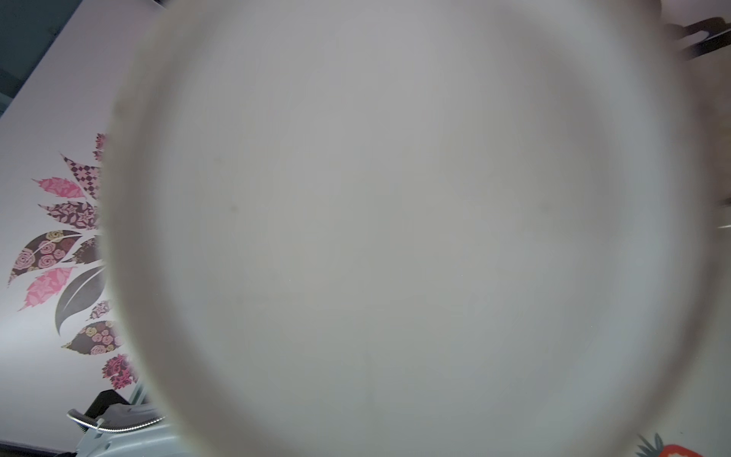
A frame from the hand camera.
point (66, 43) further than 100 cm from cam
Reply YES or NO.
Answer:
NO.
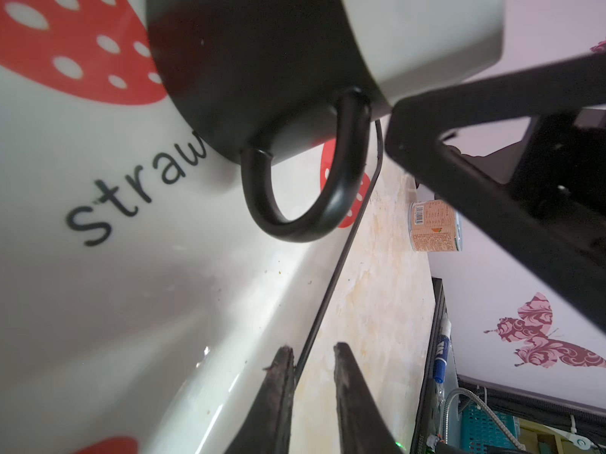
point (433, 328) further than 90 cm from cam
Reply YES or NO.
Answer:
NO.
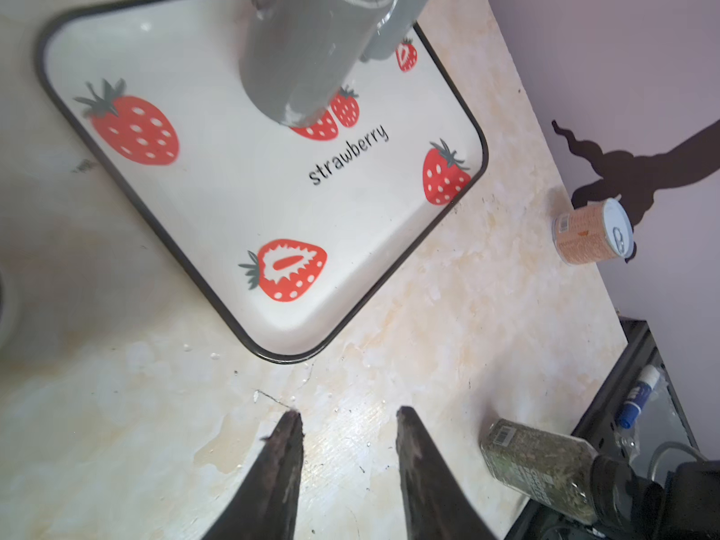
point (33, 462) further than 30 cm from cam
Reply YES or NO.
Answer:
NO.
